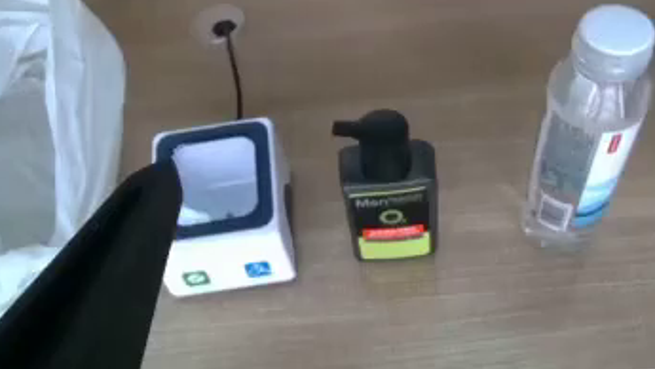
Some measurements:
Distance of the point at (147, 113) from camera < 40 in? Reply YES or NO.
YES
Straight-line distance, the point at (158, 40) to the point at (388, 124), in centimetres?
Roughly 36.0 cm
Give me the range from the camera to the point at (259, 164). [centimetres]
Roughly 45.8 cm
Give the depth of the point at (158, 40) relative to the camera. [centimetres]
Roughly 64.7 cm
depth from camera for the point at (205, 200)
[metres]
Roughly 0.449 m
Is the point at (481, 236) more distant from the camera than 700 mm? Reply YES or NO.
NO
